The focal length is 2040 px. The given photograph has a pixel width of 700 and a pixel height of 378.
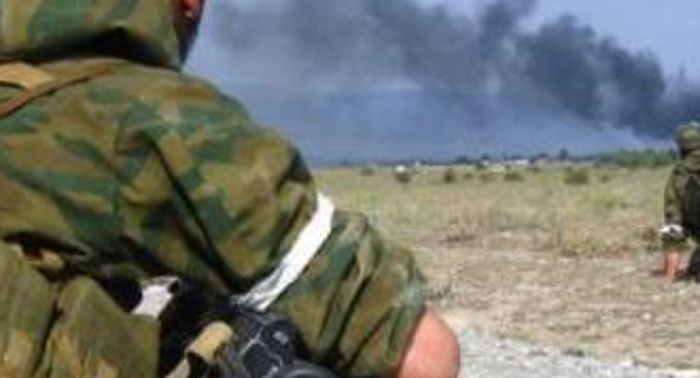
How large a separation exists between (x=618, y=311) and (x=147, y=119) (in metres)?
14.6

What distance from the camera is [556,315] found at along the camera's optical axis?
659 inches

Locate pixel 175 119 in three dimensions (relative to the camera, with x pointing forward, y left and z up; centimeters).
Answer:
(261, 22, 9)

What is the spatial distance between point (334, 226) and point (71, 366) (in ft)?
1.28

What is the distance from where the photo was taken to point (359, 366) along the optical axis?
2.77m

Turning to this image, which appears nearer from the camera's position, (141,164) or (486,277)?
(141,164)

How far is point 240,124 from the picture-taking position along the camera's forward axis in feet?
8.69

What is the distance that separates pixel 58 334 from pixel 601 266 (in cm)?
2002

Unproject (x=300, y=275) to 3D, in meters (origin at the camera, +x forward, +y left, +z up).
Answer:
(2.67, 0.07, -0.11)

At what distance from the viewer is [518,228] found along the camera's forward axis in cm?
3159

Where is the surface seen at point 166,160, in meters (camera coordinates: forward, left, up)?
(2.59, 0.23, 0.04)

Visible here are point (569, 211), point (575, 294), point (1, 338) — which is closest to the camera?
point (1, 338)

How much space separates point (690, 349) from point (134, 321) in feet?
38.8

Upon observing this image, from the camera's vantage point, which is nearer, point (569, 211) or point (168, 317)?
point (168, 317)

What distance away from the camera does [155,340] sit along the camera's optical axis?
108 inches

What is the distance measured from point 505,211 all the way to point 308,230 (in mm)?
34805

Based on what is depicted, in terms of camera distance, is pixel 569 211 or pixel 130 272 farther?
pixel 569 211

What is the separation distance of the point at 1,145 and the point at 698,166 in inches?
672

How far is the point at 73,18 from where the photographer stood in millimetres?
2697

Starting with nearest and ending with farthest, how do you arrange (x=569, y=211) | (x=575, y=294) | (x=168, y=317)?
(x=168, y=317) → (x=575, y=294) → (x=569, y=211)

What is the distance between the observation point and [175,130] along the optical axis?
2.60m

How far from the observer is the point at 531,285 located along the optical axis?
1985cm

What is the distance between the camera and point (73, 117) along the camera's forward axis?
104 inches
